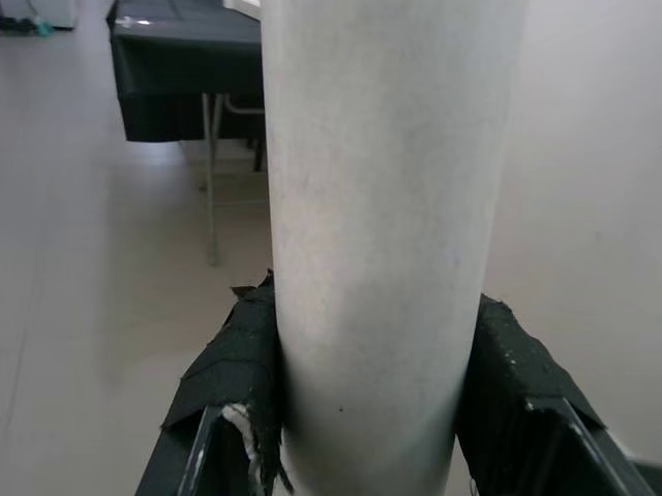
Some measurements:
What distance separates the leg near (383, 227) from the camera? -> 0.056 metres
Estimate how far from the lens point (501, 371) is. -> 0.065 metres
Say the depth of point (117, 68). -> 0.859 metres
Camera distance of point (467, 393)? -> 0.075 metres
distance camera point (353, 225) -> 0.057 metres
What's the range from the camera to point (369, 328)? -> 0.060 metres
